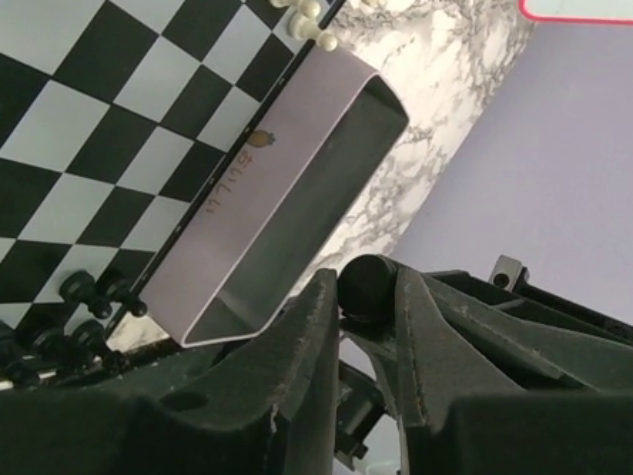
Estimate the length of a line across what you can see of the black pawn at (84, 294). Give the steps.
Actual size ≈ 2.5 cm
Edges: (68, 278), (108, 317)
Size in pixels = √((108 - 68)² + (317 - 278)²) = 56 px
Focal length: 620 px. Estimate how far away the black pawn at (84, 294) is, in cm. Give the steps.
Distance = focal length · actual size / size in pixels = 620 · 2.5 / 56 = 27.7 cm
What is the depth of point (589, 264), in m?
0.844
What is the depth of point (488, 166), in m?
0.875
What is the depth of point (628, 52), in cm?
82.4
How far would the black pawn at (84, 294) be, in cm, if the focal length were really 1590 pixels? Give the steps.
Distance = focal length · actual size / size in pixels = 1590 · 2.5 / 56 = 71.0 cm
